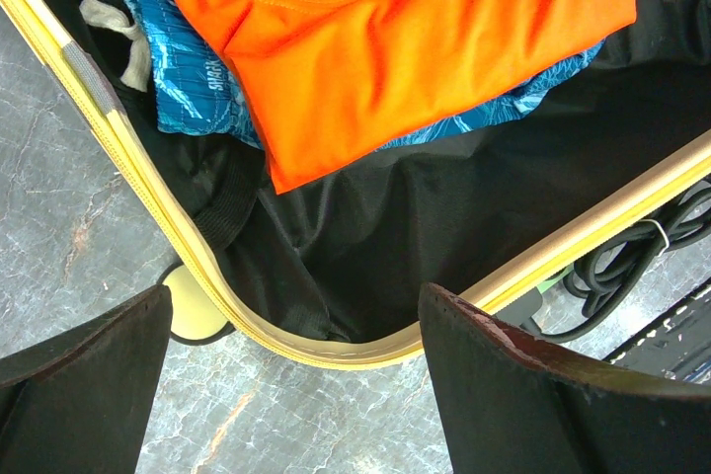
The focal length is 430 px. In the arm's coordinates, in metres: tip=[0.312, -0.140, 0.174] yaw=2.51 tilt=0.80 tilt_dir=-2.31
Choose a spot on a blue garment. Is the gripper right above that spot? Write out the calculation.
Blue garment: pixel (200, 99)
Spot straight below the gripper: (277, 255)
Offset right in the picture ≈ -0.041 m
Offset up in the picture ≈ 0.086 m
Picture right, in the arm's axes = (cos(yaw), sin(yaw)) = (cos(2.51), sin(2.51)) = (-0.807, 0.590)
Picture up, in the arm's axes = (-sin(yaw), cos(yaw)) = (-0.590, -0.807)
Move = offset right × picture right + offset up × picture up = -0.041 × (-0.807, 0.590) + 0.086 × (-0.590, -0.807) = (-0.018, -0.094) m
Target = tip + move = (0.312, -0.140) + (-0.018, -0.094) = (0.294, -0.234) m
Length of the move = √((-0.018)² + (-0.094)²) = 0.096 m
Lined up (within 0.02 m)? 0.096 ≥ 0.02, so no
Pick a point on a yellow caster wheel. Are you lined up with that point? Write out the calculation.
Yellow caster wheel: pixel (200, 326)
Spot straight below the gripper: (277, 255)
Offset right in the picture ≈ -0.046 m
Offset up in the picture ≈ -0.042 m
Picture right, in the arm's axes = (cos(yaw), sin(yaw)) = (cos(2.51), sin(2.51)) = (-0.807, 0.590)
Picture up, in the arm's axes = (-sin(yaw), cos(yaw)) = (-0.590, -0.807)
Move = offset right × picture right + offset up × picture up = -0.046 × (-0.807, 0.590) + (-0.042) × (-0.590, -0.807) = (0.062, 0.007) m
Target = tip + move = (0.312, -0.140) + (0.062, 0.007) = (0.374, -0.133) m
Length of the move = √(0.062² + 0.007²) = 0.062 m
Lined up (within 0.02 m)? 0.062 ≥ 0.02, so no
